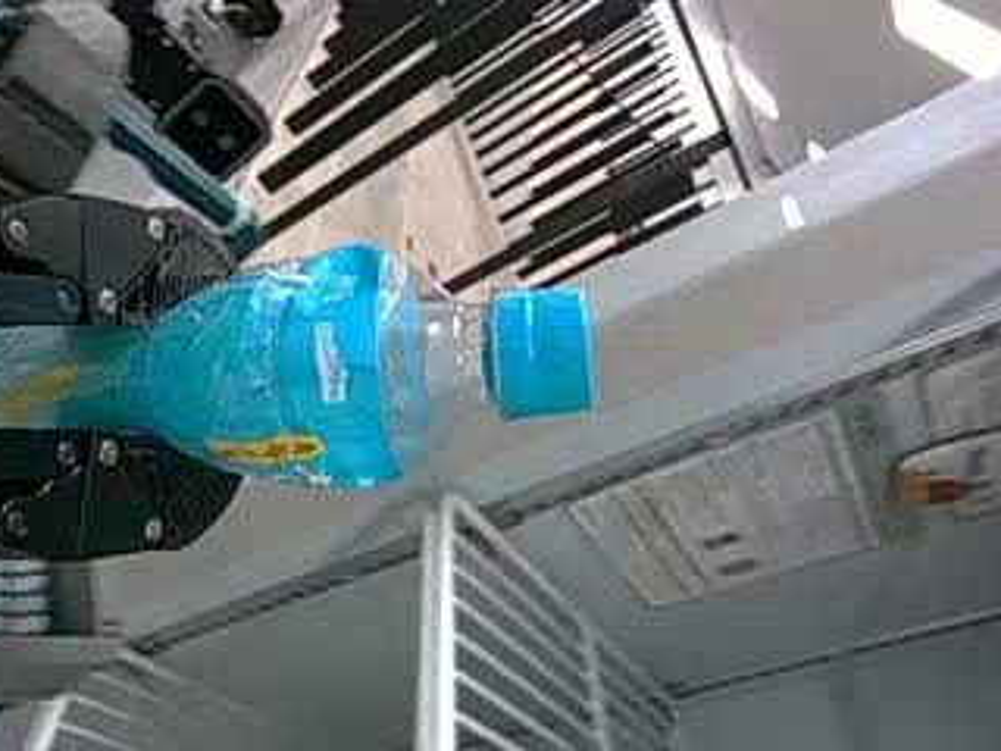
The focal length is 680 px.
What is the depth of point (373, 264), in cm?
11.7
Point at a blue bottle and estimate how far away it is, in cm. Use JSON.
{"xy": [311, 373], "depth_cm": 10.9}
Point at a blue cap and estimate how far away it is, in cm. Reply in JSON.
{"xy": [539, 345], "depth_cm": 11.2}
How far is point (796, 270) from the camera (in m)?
0.266
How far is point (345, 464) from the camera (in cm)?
11.6
